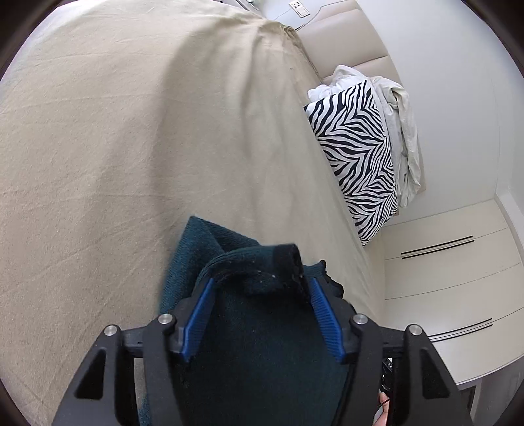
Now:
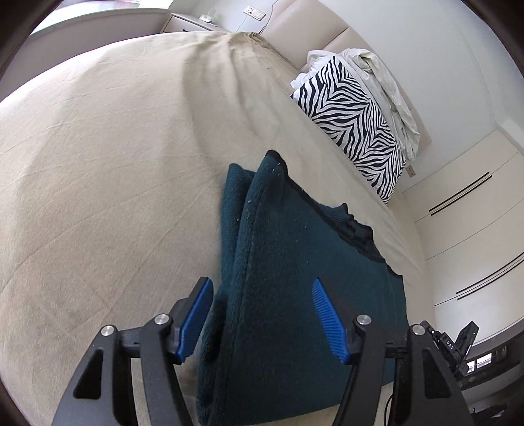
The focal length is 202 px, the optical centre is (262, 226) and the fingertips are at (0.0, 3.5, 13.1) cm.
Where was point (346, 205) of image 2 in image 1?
[324, 263]
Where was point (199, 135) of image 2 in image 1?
[161, 156]
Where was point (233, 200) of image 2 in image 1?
[180, 284]
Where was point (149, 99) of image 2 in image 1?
[113, 80]
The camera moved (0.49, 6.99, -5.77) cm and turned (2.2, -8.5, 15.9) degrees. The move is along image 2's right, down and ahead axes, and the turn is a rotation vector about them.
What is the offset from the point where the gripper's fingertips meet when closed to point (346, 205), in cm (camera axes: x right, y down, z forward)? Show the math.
In image 1: (324, 263)
Lens distortion: small
Without the rotation = (324, 263) rotated by (-2.2, 8.5, -15.9) degrees = (368, 250)
Shift in y = 250 - 205 = 45 px
Pixels from centre = 250 - 226 = 24 px
Depth = (focal length · move down - pixels from centre · move ahead) / shift = (202 · 6.99 - 24 · (-5.77)) / 45 = (1411.98 - (-138.48)) / 45 = 1550.46 / 45 = 34.5 cm
Right of the camera ≈ 15.3 cm
Down from the camera ≈ -3.7 cm
Offset = (right, down, depth) - fingertips = (15.3, -3.7, 34.5) - (0.0, 3.5, 13.1) = (15.3, -7.2, 21.4) cm
Between the fingers? no
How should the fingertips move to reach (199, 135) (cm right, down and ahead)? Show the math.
In image 1: (161, 156)
Lens distortion: too large to triangulate
Depth by eye ≈ 19.1 cm
Right of the camera ≈ -6.6 cm
Down from the camera ≈ -9.6 cm
Offset = (right, down, depth) - fingertips = (-6.6, -9.6, 19.1) - (0.0, 3.5, 13.1) = (-6.6, -13.1, 6.0) cm
Between the fingers? no
